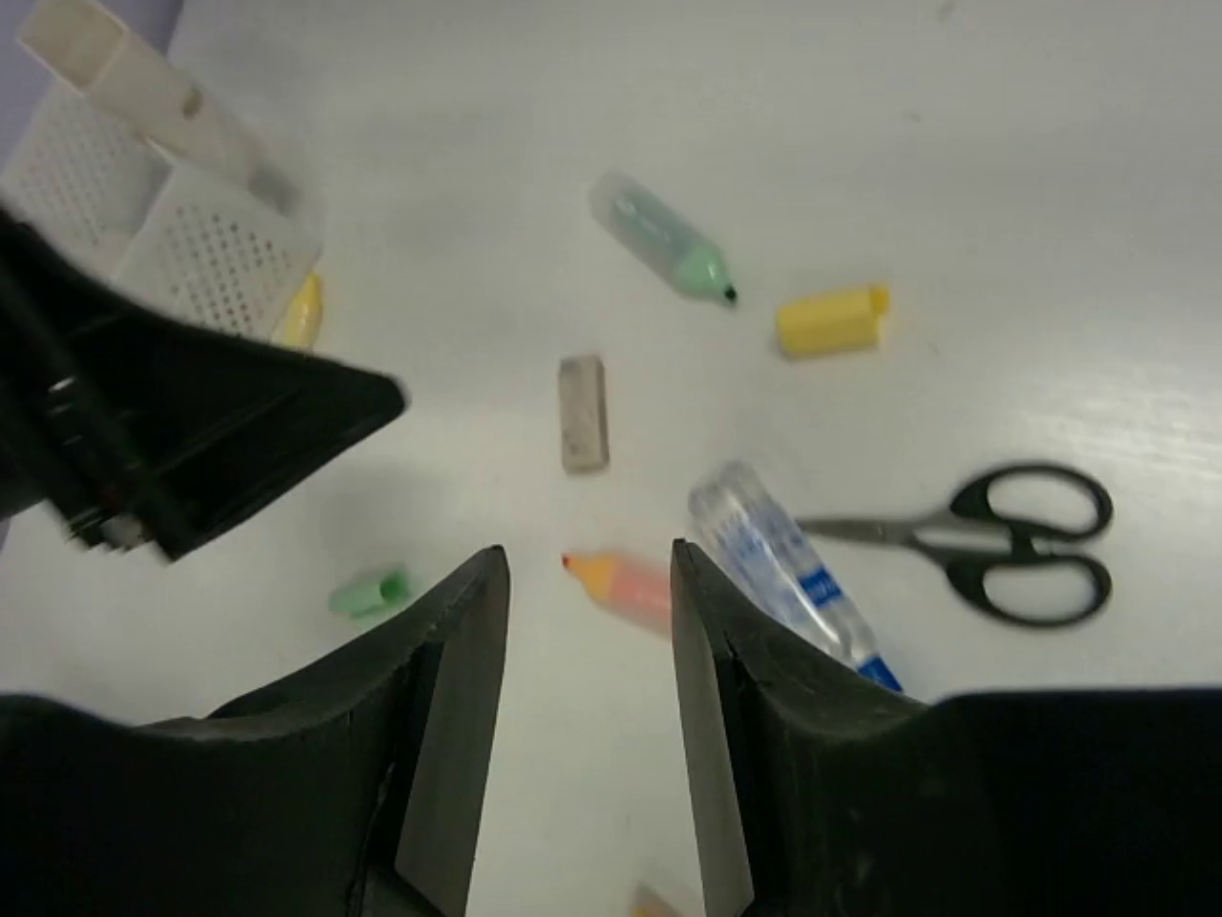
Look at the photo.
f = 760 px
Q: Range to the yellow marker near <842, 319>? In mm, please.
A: 302 mm
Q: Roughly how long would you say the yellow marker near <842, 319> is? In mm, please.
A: 42 mm
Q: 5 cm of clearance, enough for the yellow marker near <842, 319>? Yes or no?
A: Yes
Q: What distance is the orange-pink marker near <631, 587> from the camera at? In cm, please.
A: 32.9 cm
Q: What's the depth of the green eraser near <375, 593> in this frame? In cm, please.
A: 38.9 cm
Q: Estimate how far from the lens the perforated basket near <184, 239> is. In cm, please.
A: 42.5 cm
